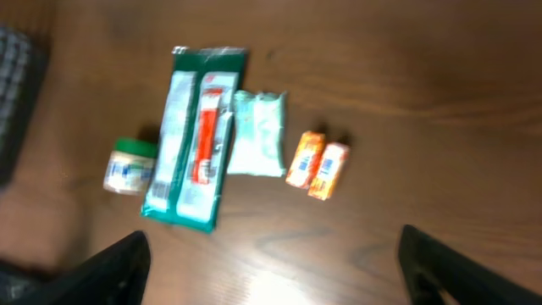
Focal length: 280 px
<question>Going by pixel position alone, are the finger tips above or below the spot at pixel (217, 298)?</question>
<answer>Above.</answer>
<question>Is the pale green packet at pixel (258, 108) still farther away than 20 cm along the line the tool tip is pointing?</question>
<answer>Yes.</answer>
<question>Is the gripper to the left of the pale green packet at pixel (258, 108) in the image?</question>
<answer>No.</answer>
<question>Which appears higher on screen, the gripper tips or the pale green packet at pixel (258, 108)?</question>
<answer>The pale green packet at pixel (258, 108).</answer>
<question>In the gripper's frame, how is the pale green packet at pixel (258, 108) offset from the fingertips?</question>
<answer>1.7 cm left, then 4.6 cm down, then 34.4 cm forward.</answer>
